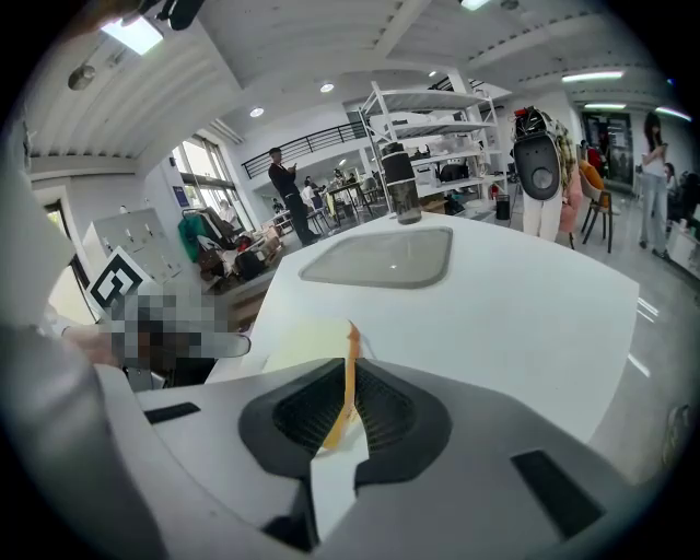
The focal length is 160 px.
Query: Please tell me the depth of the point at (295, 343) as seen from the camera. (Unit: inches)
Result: ~7.4 inches.
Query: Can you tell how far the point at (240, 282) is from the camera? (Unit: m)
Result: ~2.402 meters.
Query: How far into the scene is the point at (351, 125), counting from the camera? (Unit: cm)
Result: ~458.7 centimeters.
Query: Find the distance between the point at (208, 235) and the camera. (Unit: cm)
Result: ~229.6 centimeters.
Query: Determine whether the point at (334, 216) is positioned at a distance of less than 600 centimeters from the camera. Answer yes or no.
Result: Yes.
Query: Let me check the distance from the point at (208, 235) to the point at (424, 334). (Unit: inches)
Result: ~132.6 inches.
